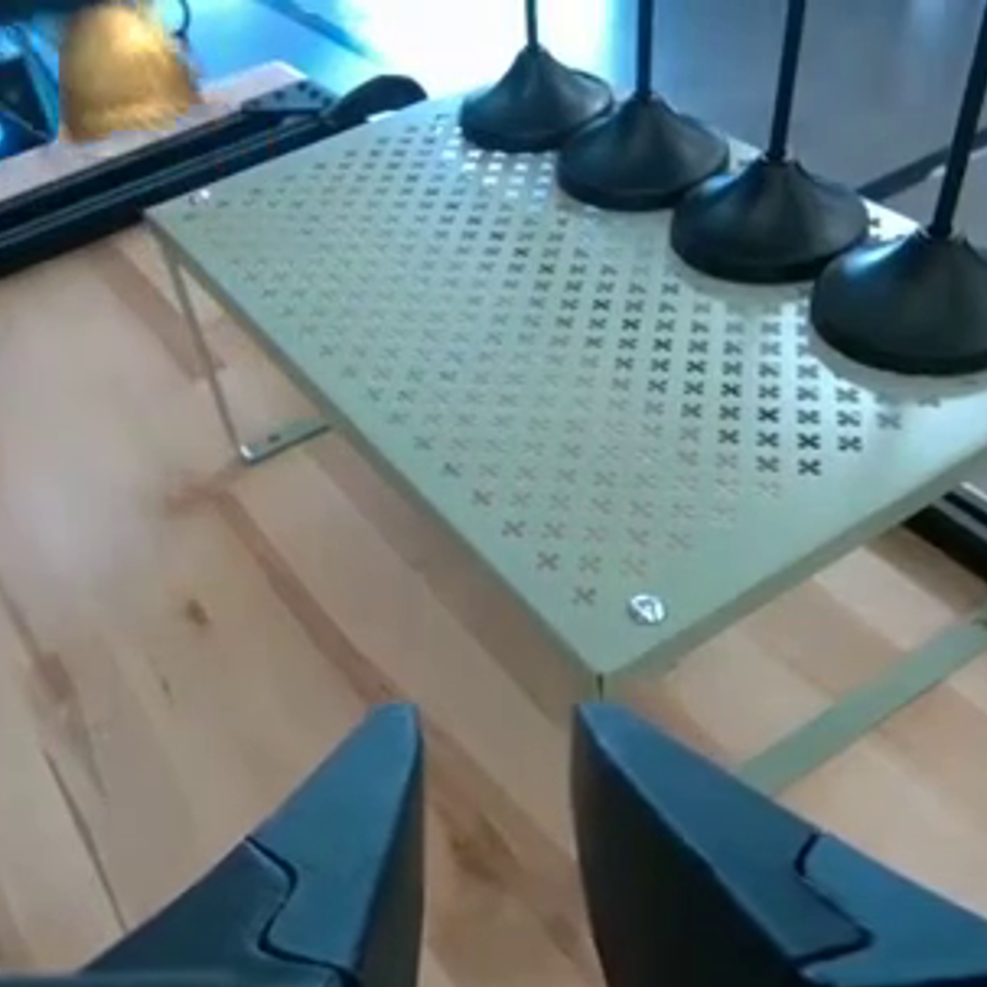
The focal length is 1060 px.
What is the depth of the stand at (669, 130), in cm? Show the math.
True size ≈ 4.6 cm
Opposite edges: (620, 104), (723, 159)
Apparent size = √((723 − 620)² + (159 − 104)²) = 117 px
Depth = focal length × true size / apparent size = 1060 × 4.6 / 117 = 41.7 cm
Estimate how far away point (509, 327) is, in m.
0.364
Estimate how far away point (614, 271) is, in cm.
37.8
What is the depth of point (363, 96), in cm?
76.1
